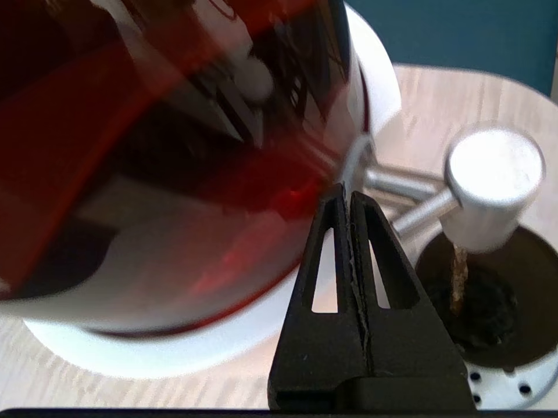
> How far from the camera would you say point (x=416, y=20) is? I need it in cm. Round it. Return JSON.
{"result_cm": 86}
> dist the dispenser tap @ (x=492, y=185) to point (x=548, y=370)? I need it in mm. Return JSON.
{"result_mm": 239}
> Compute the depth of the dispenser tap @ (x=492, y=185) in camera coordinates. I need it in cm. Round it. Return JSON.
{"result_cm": 10}
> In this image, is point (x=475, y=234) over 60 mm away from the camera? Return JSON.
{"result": true}
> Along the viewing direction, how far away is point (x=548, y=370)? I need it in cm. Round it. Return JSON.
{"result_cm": 25}
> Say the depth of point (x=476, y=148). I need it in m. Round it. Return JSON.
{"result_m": 0.10}
